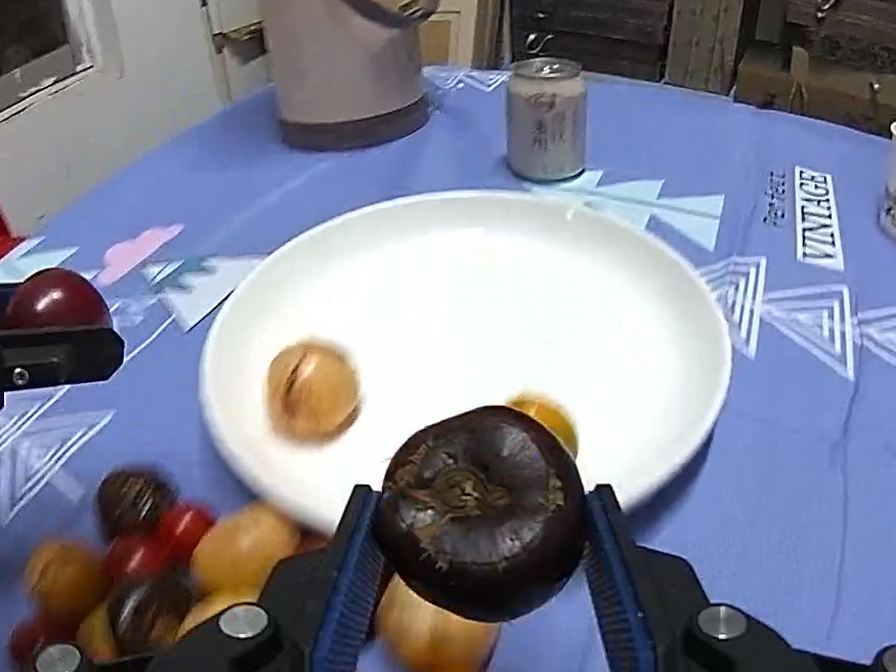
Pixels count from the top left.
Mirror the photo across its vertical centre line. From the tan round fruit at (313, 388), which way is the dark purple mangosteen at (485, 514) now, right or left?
left
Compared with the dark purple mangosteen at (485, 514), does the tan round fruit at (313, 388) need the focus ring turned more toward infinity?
yes
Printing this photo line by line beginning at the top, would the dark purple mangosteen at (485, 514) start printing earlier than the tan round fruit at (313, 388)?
no
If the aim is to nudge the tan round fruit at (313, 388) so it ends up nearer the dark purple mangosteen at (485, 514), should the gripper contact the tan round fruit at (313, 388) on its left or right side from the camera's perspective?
left
